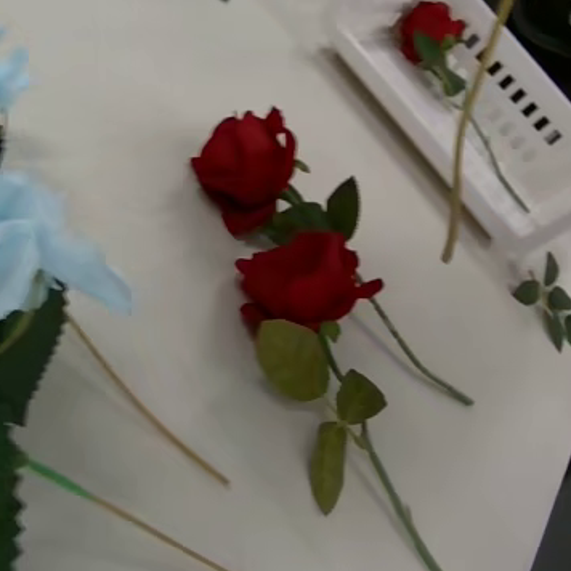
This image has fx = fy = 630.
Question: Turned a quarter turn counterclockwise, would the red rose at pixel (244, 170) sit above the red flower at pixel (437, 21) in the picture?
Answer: No.

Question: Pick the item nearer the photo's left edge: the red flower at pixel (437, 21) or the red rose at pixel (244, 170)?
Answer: The red rose.

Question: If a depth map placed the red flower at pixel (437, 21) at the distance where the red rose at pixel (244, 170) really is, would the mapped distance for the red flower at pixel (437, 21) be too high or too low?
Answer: Too low.

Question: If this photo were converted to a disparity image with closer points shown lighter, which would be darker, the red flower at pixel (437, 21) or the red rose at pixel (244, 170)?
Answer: The red flower.

